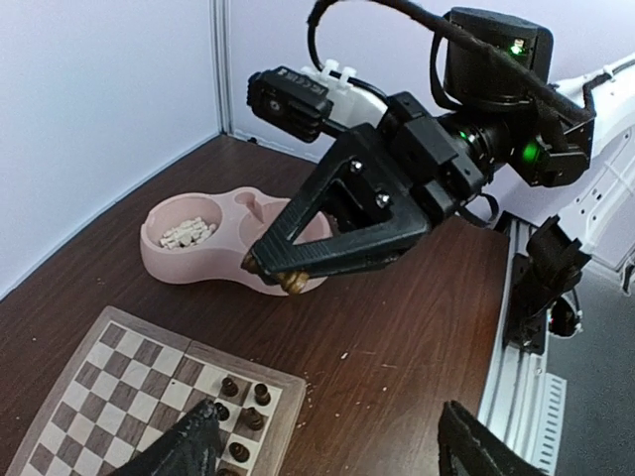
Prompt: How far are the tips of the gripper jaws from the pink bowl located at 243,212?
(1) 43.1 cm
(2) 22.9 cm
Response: 1

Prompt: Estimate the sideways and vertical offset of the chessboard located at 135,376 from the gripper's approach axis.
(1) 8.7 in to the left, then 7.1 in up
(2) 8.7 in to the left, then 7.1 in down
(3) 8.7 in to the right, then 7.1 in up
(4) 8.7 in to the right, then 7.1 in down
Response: 2

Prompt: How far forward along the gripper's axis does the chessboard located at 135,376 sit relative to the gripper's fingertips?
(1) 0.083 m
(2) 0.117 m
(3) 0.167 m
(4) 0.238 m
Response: 3

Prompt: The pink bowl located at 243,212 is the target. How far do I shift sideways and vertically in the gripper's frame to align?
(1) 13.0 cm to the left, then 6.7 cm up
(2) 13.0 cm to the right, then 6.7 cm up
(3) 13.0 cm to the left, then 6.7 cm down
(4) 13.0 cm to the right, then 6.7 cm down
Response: 3

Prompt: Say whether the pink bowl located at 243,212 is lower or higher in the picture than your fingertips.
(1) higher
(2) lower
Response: 1

